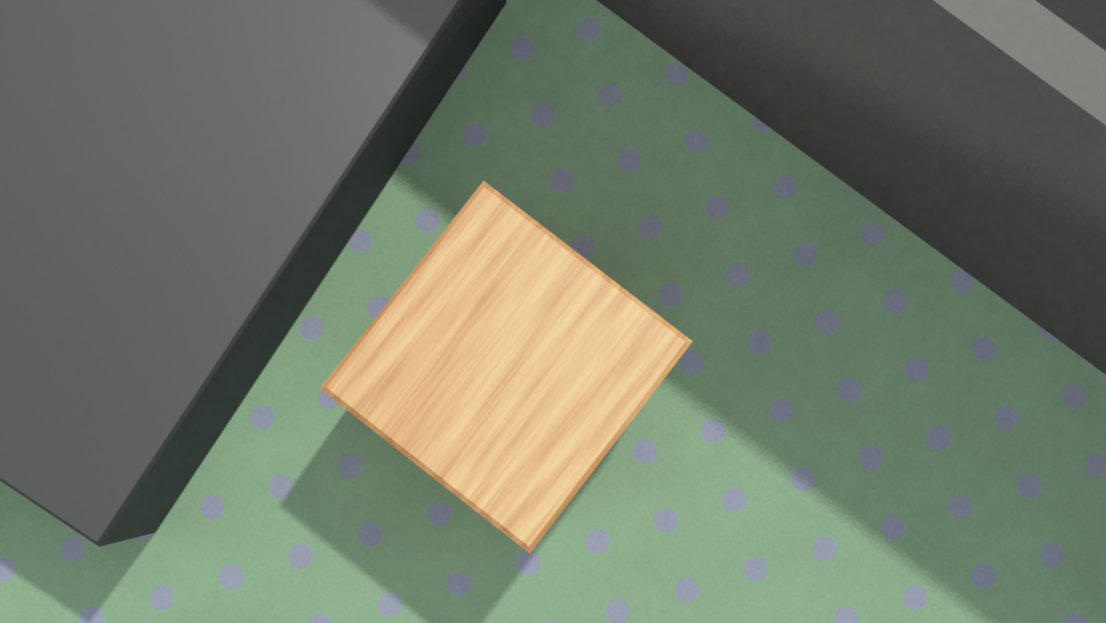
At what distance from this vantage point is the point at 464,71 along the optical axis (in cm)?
34.7

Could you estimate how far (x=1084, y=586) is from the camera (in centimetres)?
33.6

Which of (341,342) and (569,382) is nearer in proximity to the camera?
(569,382)

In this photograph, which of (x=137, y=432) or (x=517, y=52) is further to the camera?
(x=517, y=52)

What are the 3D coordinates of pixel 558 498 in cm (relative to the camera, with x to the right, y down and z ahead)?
(0.1, 3.8, 28.3)

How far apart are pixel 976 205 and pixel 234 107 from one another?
16.3 cm

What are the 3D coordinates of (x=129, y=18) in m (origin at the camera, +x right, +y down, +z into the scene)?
(-0.094, -0.065, 0.304)

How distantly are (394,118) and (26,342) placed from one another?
0.309ft

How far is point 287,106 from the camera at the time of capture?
0.990 feet

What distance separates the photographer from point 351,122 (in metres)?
0.30

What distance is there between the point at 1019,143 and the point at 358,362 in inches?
5.39

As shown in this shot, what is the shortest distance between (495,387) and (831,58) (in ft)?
0.31

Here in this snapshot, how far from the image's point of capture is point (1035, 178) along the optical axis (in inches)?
10.33

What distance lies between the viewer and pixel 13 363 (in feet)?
0.97

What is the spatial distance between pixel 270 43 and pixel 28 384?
0.09 metres

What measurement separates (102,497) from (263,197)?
73mm

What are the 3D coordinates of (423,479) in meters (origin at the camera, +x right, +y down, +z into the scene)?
(-0.032, 0.041, 0.338)

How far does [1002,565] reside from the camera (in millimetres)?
336

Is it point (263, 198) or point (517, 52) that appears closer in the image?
point (263, 198)

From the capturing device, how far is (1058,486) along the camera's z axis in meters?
0.34

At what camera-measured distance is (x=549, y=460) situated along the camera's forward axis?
0.28 meters
